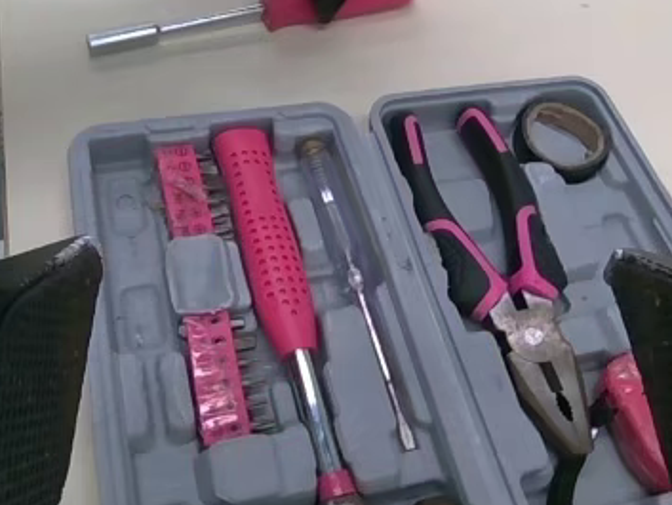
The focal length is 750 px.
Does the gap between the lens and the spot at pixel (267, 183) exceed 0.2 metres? Yes
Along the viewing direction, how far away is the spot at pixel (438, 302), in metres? 0.283 metres, roughly.
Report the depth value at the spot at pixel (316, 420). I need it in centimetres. It's about 25.5 centimetres away.
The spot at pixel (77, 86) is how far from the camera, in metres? 0.336 metres.
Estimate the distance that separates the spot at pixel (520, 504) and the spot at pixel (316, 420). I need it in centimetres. Somewhere around 7.2 centimetres.
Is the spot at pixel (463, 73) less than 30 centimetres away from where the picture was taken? No
